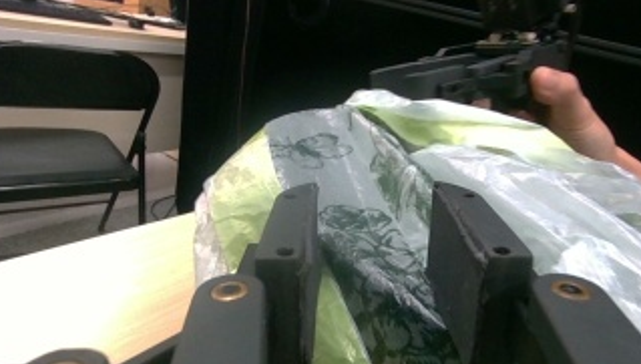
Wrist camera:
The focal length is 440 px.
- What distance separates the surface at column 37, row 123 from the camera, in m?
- 1.473m from the camera.
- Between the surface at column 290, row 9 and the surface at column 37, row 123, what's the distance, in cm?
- Roughly 95.7cm.
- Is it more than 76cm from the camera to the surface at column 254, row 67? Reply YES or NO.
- YES.
